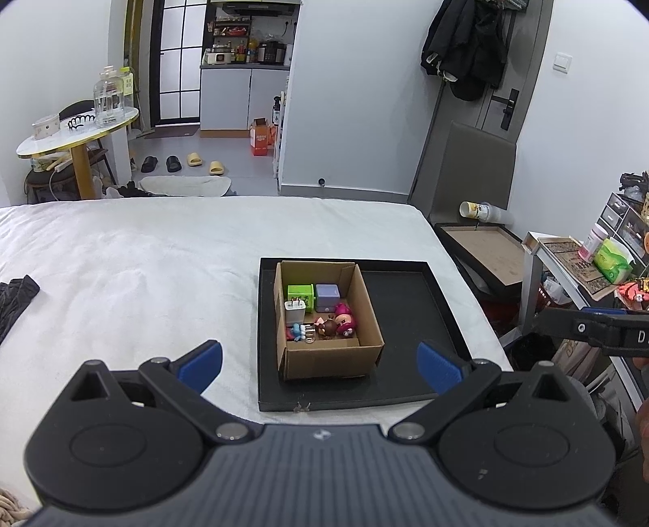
Q1. Let me know the depth of the low table at pixel x=483, y=251. [inches]
A1. 35.4 inches.

Q2. Quick one: depth of the spot at x=129, y=147 (inches)?
A2. Depth: 88.8 inches.

Q3. please estimate depth for the lilac cube at pixel x=327, y=295
[inches]
A3. It's roughly 21.8 inches from the lens.

Q4. Is the spot at x=465, y=145 in front of the open cardboard box at pixel x=371, y=320, as seen from the camera?
A4. no

Q5. How far does the camera sit from the black tray at pixel x=406, y=308 (inches)?
A5. The camera is 24.8 inches from the black tray at pixel x=406, y=308.

Q6. Can you estimate how far the lilac cube at pixel x=327, y=295 is from the open cardboard box at pixel x=371, y=320 (inches)?
A6. Straight line: 4.2 inches.

Q7. Check: the white charger plug at pixel x=295, y=312 nearer than 40 inches to camera?
A7. yes

Q8. The spot at x=67, y=195 vs the spot at x=233, y=140: is the first one farther from the camera?
A8. no

